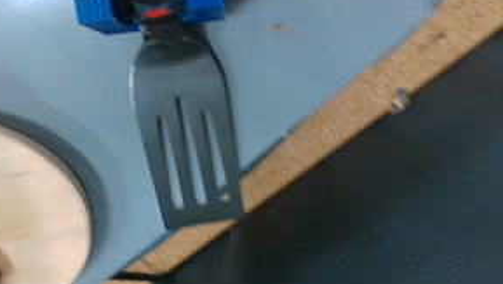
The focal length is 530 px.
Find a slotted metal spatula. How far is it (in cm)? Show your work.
Location: (181, 101)
Opposite edges: (133, 97), (224, 81)
Apparent size = √((224 − 133)² + (97 − 81)²) = 92 px
Physical size ≈ 4.1 cm
Depth = focal length × physical size / apparent size = 530 × 4.1 / 92 = 23.6 cm
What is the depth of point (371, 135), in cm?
50.6
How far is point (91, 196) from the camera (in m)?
0.261
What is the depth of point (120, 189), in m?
0.261
